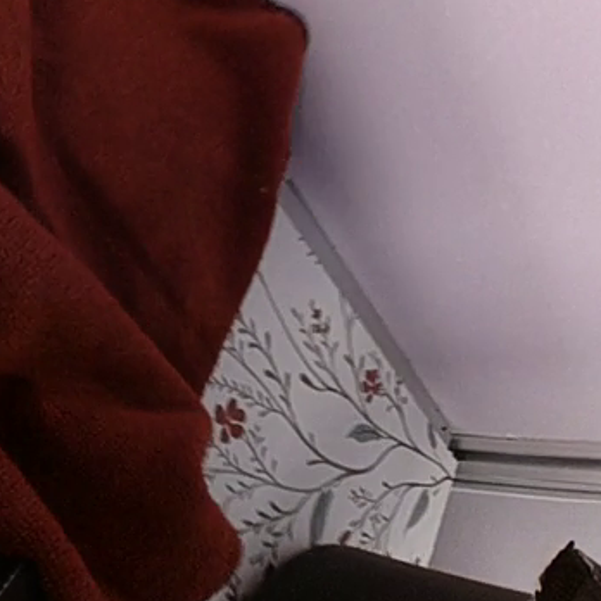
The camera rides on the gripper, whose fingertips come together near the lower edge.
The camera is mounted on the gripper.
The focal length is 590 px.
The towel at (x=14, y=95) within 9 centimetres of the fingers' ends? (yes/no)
No.

